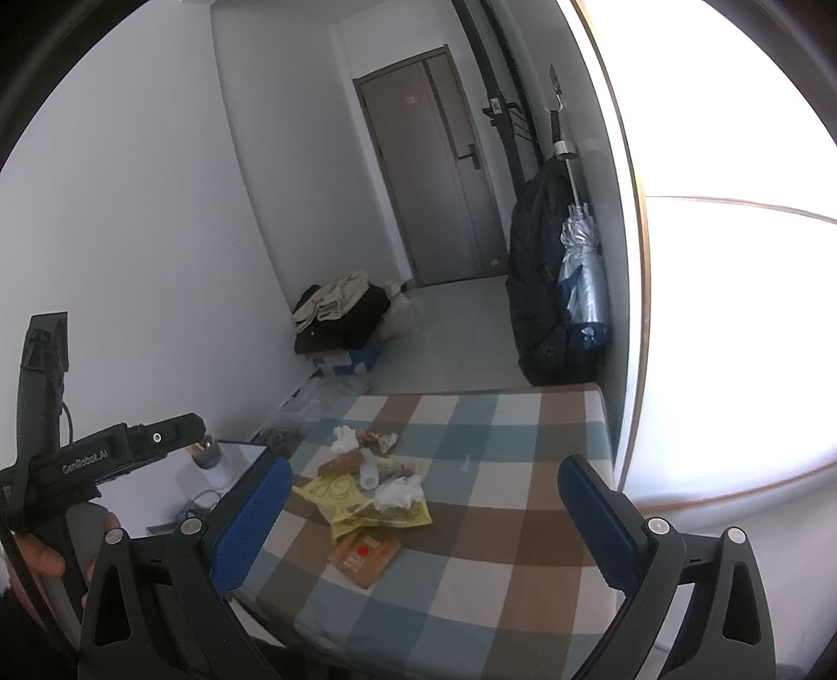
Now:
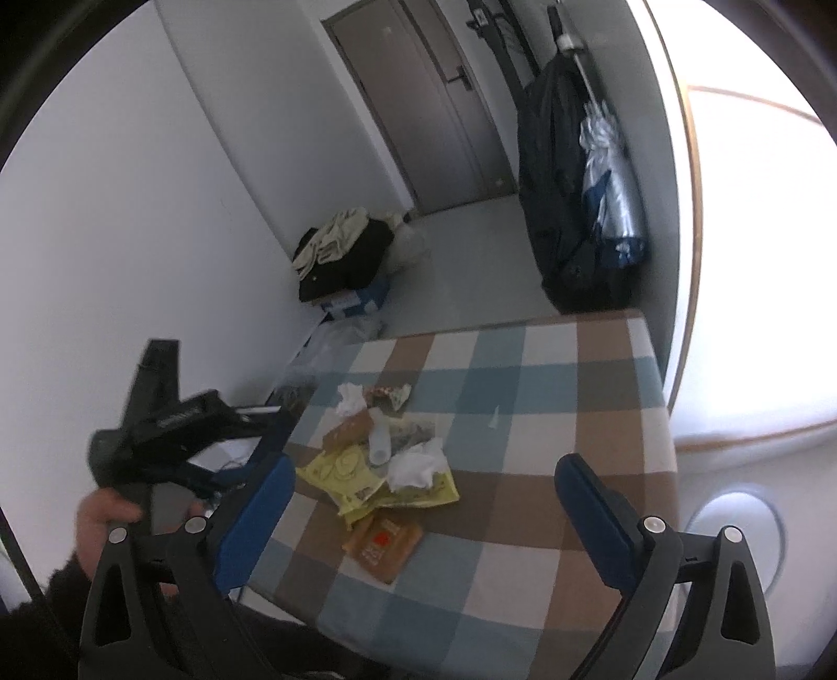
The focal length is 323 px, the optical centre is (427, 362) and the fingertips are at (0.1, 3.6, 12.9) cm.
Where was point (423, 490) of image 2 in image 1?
[404, 511]
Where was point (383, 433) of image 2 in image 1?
[372, 467]
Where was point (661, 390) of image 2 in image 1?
[609, 448]
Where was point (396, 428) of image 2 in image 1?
[383, 465]
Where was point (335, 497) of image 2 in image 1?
[327, 511]
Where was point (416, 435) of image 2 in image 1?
[400, 472]
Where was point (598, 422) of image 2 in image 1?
[549, 470]
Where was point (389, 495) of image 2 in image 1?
[374, 512]
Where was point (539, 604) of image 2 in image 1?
[494, 607]
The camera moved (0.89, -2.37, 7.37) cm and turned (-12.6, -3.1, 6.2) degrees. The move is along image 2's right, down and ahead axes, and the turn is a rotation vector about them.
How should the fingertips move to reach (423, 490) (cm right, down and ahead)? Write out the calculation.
Same point in image 1: (404, 511)
Lens distortion: too large to triangulate
Depth ≈ 26.3 cm
Right of the camera ≈ -0.3 cm
Down from the camera ≈ 11.0 cm
Offset = (right, down, depth) - fingertips = (-0.3, 11.0, 26.3) - (0.1, 3.6, 12.9) = (-0.4, 7.4, 13.4) cm
Between the fingers? no
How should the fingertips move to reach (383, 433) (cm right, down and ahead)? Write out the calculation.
Same point in image 1: (372, 467)
Lens distortion: too large to triangulate
Depth ≈ 30.6 cm
Right of the camera ≈ -4.2 cm
Down from the camera ≈ 6.9 cm
Offset = (right, down, depth) - fingertips = (-4.2, 6.9, 30.6) - (0.1, 3.6, 12.9) = (-4.3, 3.3, 17.7) cm
Between the fingers? no
